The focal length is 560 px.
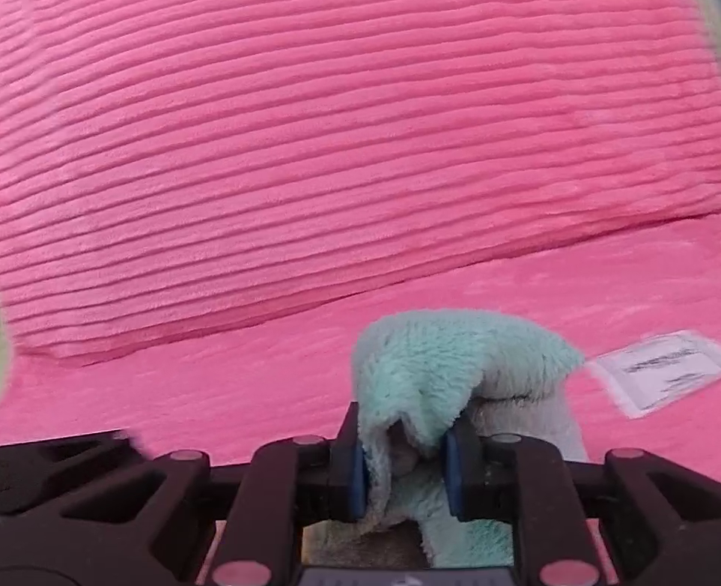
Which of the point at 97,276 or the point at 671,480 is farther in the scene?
the point at 97,276

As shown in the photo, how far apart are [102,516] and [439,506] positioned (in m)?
0.07

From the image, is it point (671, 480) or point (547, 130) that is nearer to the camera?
point (671, 480)

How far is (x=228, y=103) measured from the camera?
52.0 cm

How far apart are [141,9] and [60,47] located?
101mm

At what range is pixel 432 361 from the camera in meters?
0.11

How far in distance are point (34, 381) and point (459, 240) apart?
0.47 m

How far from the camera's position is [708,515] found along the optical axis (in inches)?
2.64

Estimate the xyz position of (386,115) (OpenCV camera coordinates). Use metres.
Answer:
(0.023, -0.173, 0.527)

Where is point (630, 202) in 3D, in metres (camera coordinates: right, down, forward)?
(0.280, -0.096, 0.531)

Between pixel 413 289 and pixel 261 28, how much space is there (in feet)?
1.00

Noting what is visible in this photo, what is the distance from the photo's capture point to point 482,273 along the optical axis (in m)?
0.54

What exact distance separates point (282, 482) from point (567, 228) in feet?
1.68

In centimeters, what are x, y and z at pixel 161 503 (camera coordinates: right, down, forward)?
(-3.0, 3.1, 7.5)

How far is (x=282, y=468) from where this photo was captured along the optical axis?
0.289 feet

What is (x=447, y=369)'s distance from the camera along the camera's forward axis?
0.11m

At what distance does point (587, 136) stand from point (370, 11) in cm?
25.7

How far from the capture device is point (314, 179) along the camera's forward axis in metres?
0.53

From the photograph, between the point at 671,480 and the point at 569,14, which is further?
the point at 569,14

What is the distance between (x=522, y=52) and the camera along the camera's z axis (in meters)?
0.52

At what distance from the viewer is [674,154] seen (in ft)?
1.74
